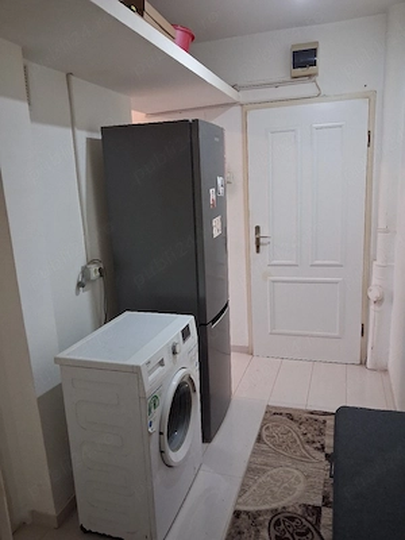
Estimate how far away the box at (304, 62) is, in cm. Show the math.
Opposite edges: (304, 43), (304, 76)
True size ~ 24.1 cm
Size in the image = 76 - 43 = 33 px
Focal length ~ 420 px
Distance = focal length * true size / size in the image = 420 * 24.1 / 33 = 306.7 cm
